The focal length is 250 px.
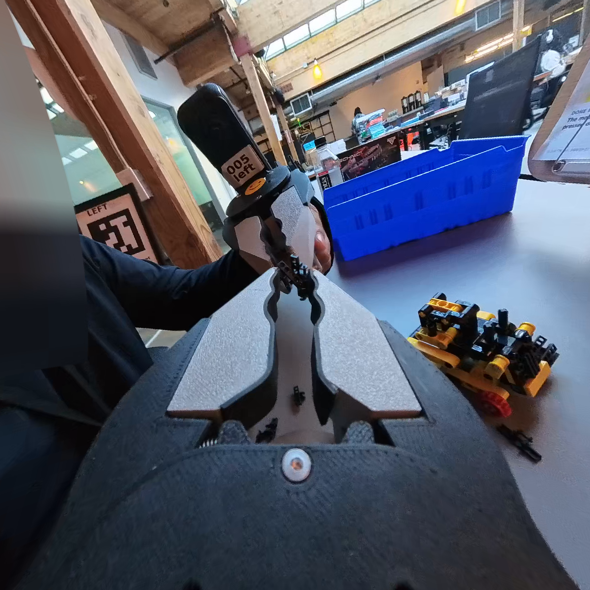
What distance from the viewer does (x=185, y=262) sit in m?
1.134

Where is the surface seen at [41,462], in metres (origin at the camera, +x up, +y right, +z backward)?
(-0.171, -0.260, -0.254)

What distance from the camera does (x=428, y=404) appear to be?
6.6 centimetres

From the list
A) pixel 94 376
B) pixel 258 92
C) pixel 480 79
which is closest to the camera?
pixel 94 376

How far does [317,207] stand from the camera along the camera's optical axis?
257mm

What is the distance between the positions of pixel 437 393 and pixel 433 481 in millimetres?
26

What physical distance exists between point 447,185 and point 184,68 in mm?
5788

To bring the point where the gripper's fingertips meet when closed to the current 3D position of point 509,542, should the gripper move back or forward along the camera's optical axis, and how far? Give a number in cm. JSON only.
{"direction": "back", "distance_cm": 11.2}

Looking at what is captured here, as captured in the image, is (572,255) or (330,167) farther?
(330,167)

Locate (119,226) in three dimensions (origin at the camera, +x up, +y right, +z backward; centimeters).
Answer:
(22.8, -58.5, -82.5)

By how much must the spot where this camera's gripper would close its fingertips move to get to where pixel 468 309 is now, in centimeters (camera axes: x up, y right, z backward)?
(-2.4, 11.6, -1.2)

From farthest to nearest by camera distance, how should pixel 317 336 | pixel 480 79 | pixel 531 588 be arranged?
1. pixel 480 79
2. pixel 317 336
3. pixel 531 588

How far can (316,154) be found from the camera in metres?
4.796

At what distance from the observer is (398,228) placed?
407 millimetres

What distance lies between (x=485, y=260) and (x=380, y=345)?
1.018 ft

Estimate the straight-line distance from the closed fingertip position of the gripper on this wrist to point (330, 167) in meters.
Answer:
0.594

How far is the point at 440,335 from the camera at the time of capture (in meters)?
0.176

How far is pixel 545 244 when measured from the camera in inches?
11.43

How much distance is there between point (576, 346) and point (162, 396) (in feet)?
0.878

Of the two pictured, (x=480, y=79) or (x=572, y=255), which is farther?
(x=480, y=79)

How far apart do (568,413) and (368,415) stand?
0.572 feet

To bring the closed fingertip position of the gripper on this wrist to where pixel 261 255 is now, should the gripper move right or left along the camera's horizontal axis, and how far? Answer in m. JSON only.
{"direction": "left", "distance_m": 0.024}

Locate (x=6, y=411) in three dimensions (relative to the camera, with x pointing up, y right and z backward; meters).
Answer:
(-0.116, -0.287, -0.247)

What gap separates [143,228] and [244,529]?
0.964m

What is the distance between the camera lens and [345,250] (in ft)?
1.417

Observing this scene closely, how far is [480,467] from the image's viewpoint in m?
0.053

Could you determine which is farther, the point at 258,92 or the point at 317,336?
the point at 258,92
